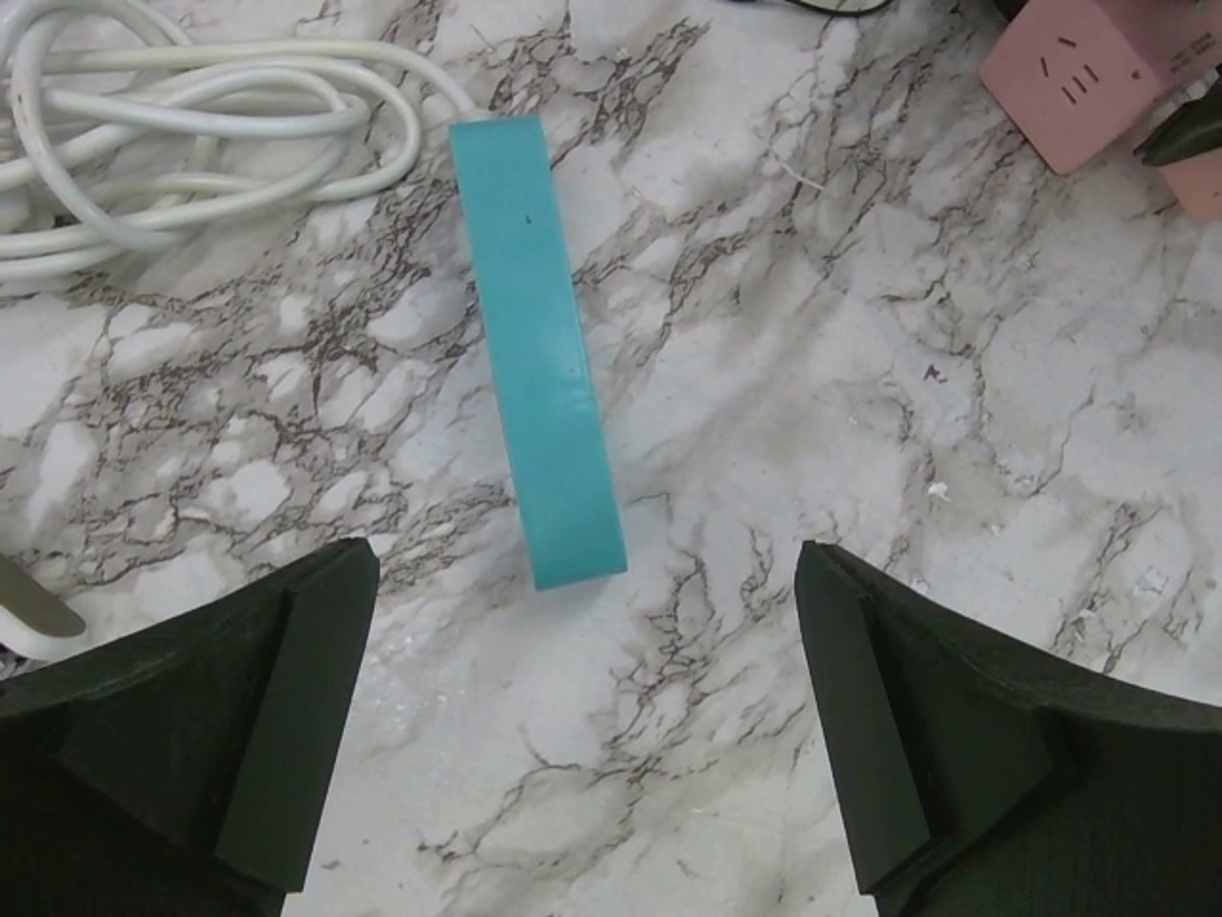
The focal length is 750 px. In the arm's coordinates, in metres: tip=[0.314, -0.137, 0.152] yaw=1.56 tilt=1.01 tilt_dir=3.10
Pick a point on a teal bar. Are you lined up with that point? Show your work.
Teal bar: at (524, 277)
Spot straight below the gripper: (583, 564)
Error right in the picture: about -0.020 m
Error up in the picture: about 0.092 m
Picture right, in the arm's axes = (cos(yaw), sin(yaw)) = (cos(1.56), sin(1.56)) = (0.011, 1.000)
Picture up, in the arm's axes = (-sin(yaw), cos(yaw)) = (-1.000, 0.011)
Move = error right * picture right + error up * picture up = -0.020 * (0.011, 1.000) + 0.092 * (-1.000, 0.011) = (-0.092, -0.019) m
Target = tip + move = (0.314, -0.137) + (-0.092, -0.019) = (0.222, -0.156) m
Distance to move = sqrt((-0.092)^2 + (-0.019)^2) = 0.094 m
Lined up (within 0.02 m)? 0.094 >= 0.02, so no
